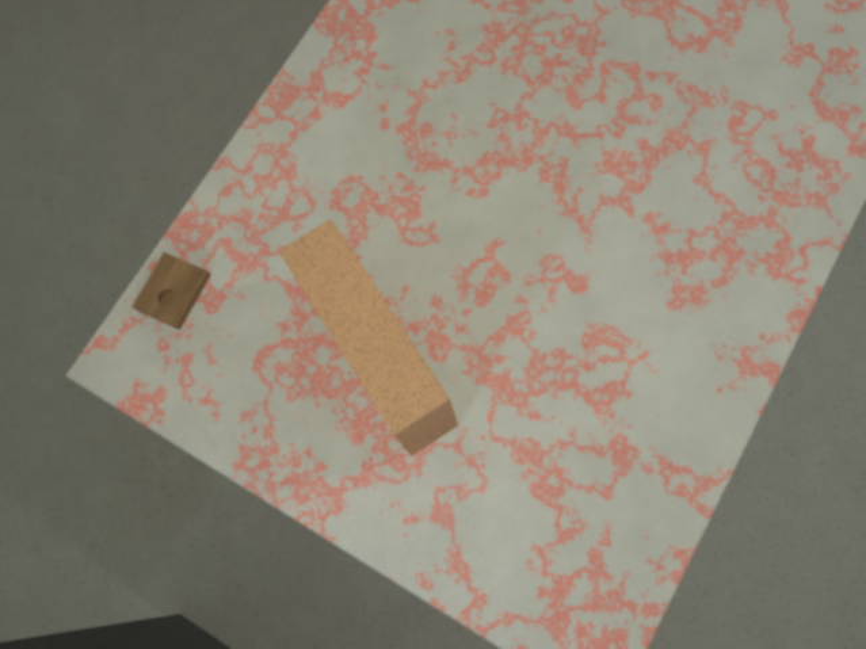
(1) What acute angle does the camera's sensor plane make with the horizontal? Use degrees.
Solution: 17
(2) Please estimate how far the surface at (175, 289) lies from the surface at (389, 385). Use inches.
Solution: 12
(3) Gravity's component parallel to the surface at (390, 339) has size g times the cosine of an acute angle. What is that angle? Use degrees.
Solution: 90
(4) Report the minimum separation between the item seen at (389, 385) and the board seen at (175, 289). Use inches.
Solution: 5
